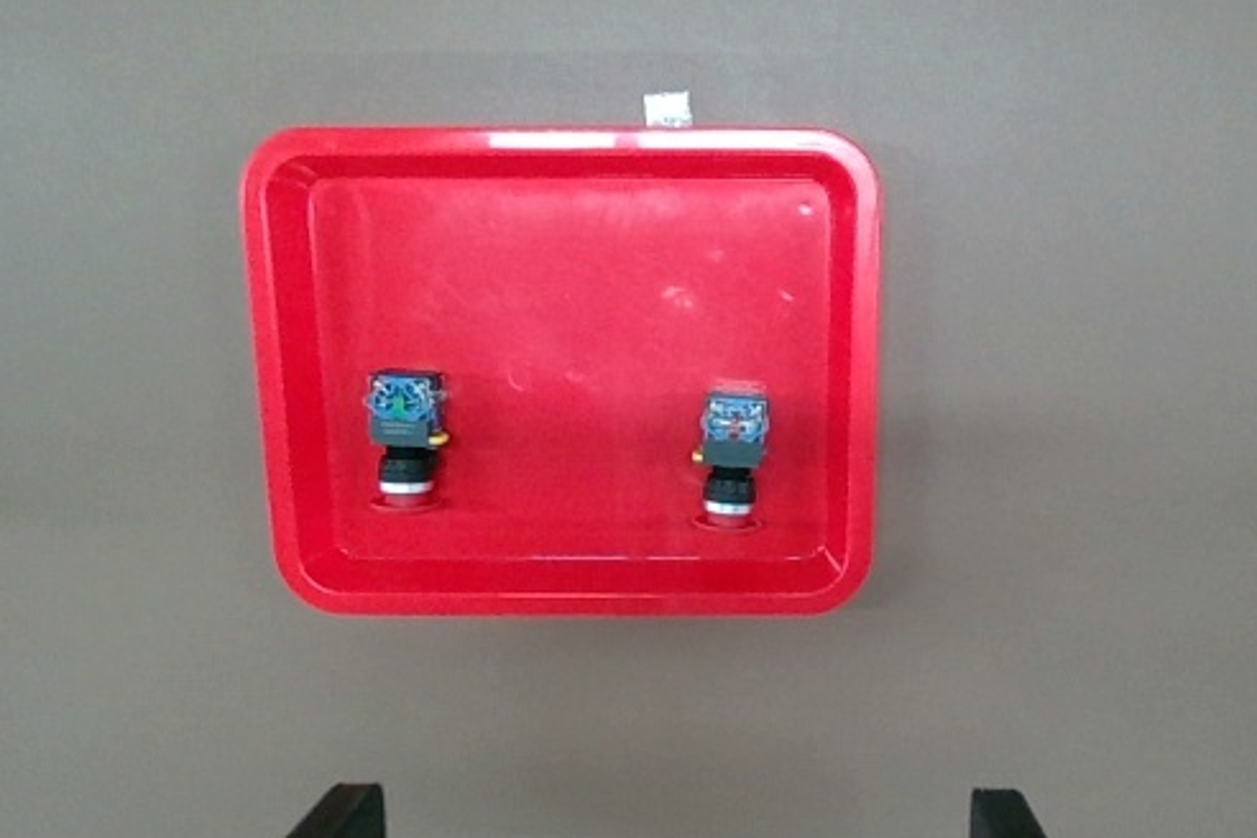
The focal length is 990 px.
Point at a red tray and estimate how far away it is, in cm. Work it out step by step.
Position in the image: (586, 277)
Edge pixels: (259, 371), (875, 371)
Apparent size = 875 − 259 = 616 px
Real size ≈ 32.7 cm
Distance from the camera = focal length × real size / apparent size = 990 × 32.7 / 616 = 52.6 cm
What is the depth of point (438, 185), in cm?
53.2
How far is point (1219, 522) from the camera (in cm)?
57.7
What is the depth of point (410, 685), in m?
0.591
